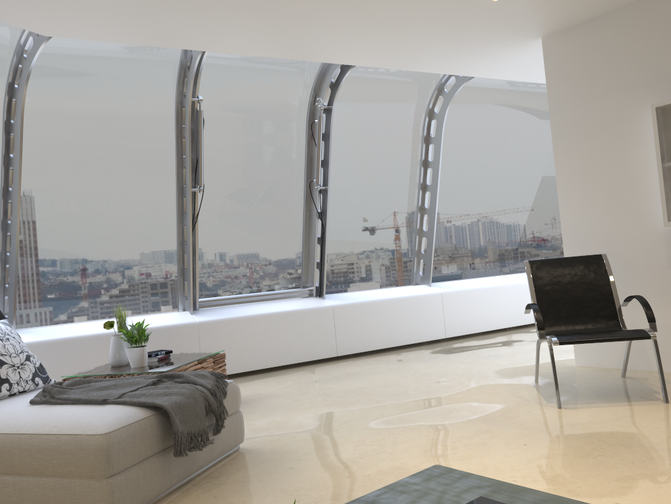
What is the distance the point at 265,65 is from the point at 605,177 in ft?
11.1

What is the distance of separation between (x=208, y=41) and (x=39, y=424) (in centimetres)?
312

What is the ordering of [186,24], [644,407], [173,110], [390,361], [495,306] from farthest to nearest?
[495,306], [390,361], [173,110], [186,24], [644,407]

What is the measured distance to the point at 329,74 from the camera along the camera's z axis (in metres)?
6.08

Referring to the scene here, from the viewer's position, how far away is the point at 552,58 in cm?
510

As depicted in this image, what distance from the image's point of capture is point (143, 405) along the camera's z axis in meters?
2.81

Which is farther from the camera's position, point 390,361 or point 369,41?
point 390,361

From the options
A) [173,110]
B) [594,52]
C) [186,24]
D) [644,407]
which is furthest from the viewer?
[173,110]

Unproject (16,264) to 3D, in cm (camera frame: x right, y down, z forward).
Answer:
(-286, 11, 521)

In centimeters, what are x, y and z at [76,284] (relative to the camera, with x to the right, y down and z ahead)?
(-256, 32, 575)

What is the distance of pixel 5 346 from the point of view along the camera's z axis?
345 cm

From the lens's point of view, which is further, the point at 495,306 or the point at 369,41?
the point at 495,306

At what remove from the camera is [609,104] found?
474cm

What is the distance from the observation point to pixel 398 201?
7.33m

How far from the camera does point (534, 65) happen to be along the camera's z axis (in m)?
5.91

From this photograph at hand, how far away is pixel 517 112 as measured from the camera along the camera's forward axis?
786 centimetres

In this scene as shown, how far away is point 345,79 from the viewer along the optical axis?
6.41m

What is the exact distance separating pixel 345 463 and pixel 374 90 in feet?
15.4

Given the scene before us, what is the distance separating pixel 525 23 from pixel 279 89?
2.58 meters

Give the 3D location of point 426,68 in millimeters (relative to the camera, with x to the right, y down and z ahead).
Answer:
(895, -1793, 5688)

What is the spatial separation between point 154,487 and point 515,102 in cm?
672

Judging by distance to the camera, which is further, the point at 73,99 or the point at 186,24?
the point at 73,99

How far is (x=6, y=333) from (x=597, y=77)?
4.77 m
